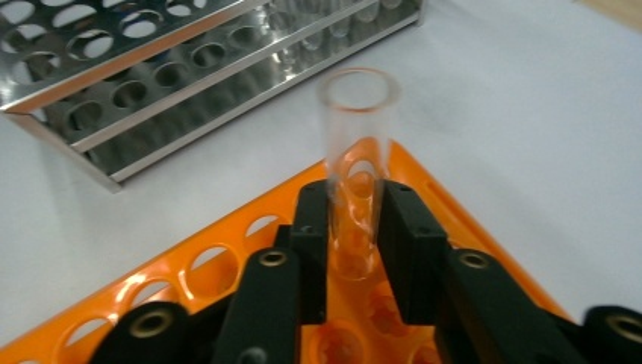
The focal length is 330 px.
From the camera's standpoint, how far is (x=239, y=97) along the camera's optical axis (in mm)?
202

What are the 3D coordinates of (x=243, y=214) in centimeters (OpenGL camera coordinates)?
(-3.0, -1.2, -12.6)

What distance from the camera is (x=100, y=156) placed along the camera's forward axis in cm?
17.7

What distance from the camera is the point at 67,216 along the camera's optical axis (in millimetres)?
187

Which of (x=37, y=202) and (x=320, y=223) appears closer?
(x=320, y=223)

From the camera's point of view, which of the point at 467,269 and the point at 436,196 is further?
the point at 436,196

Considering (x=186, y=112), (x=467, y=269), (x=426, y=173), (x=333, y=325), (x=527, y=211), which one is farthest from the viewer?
(x=186, y=112)

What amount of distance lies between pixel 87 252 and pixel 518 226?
0.743ft

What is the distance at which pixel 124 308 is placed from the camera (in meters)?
0.112

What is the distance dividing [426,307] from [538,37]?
0.246 metres

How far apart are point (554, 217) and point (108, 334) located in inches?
7.55

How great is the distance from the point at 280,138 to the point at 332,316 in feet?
0.405

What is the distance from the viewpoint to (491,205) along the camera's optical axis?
0.173 meters

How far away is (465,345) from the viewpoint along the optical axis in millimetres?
61

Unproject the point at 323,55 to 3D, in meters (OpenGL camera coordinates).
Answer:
(0.002, 0.084, -0.218)

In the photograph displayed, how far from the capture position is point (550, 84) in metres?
0.211

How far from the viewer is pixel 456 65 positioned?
22.4cm
